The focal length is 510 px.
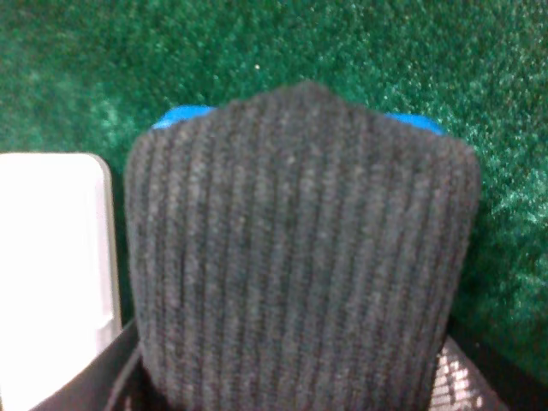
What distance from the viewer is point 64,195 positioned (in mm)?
142

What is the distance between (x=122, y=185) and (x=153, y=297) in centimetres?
7.8

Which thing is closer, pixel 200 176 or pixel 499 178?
pixel 200 176

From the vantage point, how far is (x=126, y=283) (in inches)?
6.28

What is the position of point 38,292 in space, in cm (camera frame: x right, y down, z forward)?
(-6.6, 2.4, 14.8)

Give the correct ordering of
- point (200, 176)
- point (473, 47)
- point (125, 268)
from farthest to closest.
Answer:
point (125, 268) > point (473, 47) > point (200, 176)

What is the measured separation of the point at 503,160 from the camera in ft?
0.445

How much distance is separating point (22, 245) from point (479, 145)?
127mm

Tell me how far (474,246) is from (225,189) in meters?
0.091

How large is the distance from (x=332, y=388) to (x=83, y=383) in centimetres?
3.8

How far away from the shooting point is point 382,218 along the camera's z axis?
77 millimetres

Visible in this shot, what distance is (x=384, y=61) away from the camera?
135mm

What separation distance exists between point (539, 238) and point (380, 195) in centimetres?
8.4

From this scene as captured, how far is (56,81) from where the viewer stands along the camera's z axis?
5.88 inches

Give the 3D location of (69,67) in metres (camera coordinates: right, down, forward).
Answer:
(-0.057, -0.040, 0.148)

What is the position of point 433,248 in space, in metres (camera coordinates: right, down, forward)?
(0.025, 0.006, 0.079)

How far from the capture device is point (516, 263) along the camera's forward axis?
0.141 metres

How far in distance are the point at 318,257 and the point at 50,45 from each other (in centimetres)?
11.2

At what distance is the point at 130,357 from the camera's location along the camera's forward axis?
0.266 feet

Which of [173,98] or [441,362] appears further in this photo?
[173,98]

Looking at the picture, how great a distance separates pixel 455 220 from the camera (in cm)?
8.0

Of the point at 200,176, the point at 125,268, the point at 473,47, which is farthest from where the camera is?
the point at 125,268

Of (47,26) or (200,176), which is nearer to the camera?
(200,176)
